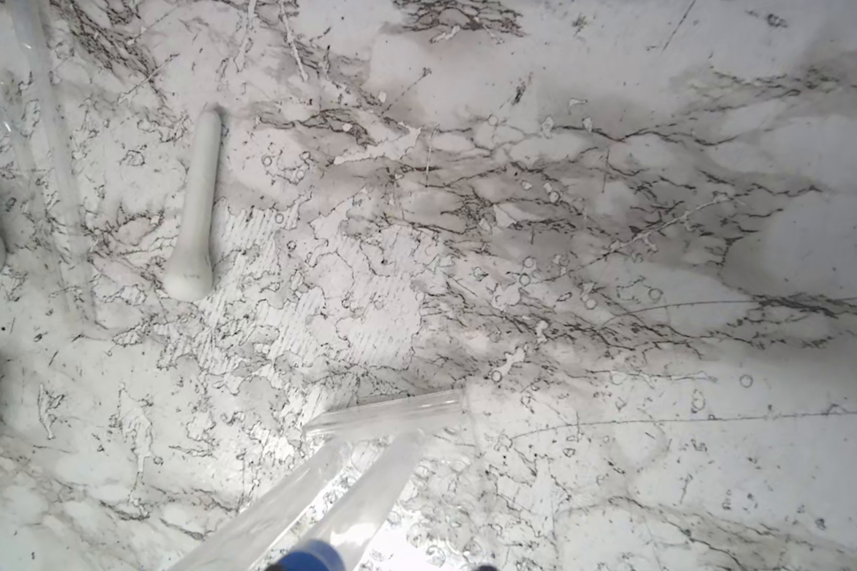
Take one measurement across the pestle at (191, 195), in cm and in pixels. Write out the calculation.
Actual size: about 9.1 cm
Endpoints: (187, 300), (195, 123)
Apparent size = sqrt((195 - 187)^2 + (300 - 123)^2) = 177 px
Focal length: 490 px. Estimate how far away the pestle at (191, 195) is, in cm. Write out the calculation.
Depth = focal length * actual size / apparent size = 490 * 9.1 / 177 = 25.2 cm
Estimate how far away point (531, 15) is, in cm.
24.5
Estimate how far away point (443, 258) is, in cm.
25.3
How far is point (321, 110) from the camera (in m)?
0.267
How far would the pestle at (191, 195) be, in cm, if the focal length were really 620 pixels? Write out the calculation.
Depth = focal length * actual size / apparent size = 620 * 9.1 / 177 = 31.9 cm
